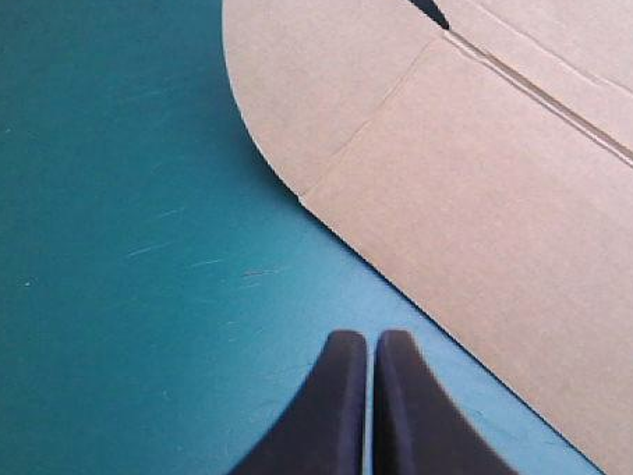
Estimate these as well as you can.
Q: Find out if the point at (318, 465) is farther than 5 cm from the camera
(1) Yes
(2) No
A: 1
Q: Could you estimate how far the point at (237, 429) is from the camera?
(1) 27 cm
(2) 57 cm
A: 1
Q: Length of the straight line joining the point at (307, 240) and the point at (410, 413)?
(1) 44 cm
(2) 21 cm
A: 2
Q: How far off is the point at (321, 312) from whoever took this picture?
(1) 17 cm
(2) 29 cm
A: 2
Q: Of the point at (279, 383) and the point at (459, 442), which lies nearer to the camera?
(1) the point at (279, 383)
(2) the point at (459, 442)
A: 2
Q: Give the depth of the point at (410, 413) relative to the camera.
(1) 5 cm
(2) 9 cm
A: 2
